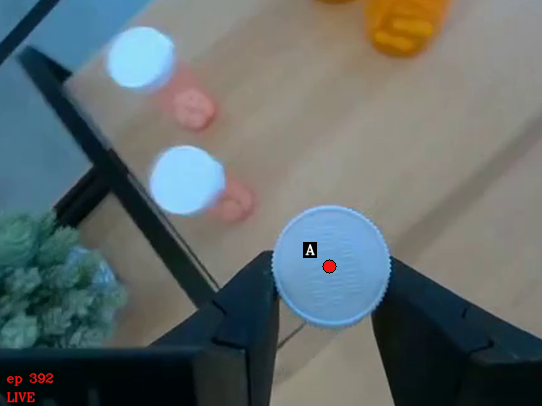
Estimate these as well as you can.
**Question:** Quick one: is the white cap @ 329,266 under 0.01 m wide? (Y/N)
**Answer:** N

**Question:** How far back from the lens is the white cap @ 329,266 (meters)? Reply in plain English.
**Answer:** Around 0.089 m.

